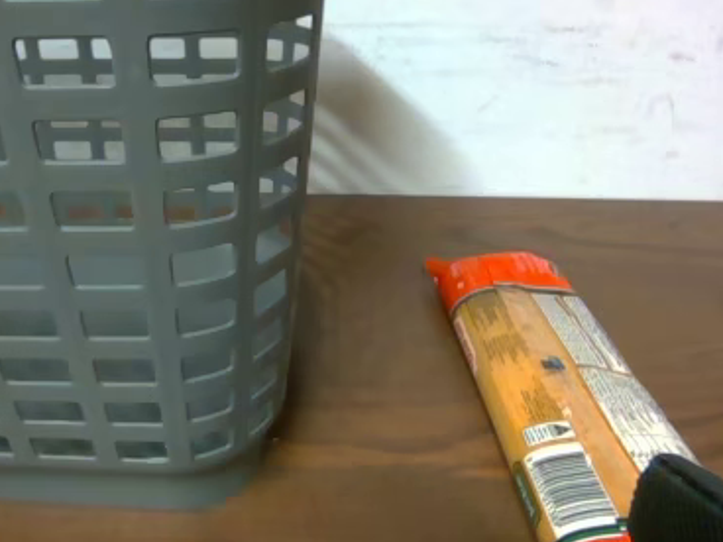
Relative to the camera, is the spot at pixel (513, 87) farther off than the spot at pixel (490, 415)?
Yep.
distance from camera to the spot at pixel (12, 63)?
Approx. 16 cm.
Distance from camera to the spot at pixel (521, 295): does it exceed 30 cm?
Yep.
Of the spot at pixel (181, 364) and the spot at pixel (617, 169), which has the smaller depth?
The spot at pixel (181, 364).
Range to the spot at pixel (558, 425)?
Approx. 31 cm.
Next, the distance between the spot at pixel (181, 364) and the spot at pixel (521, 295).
Approx. 25 cm.
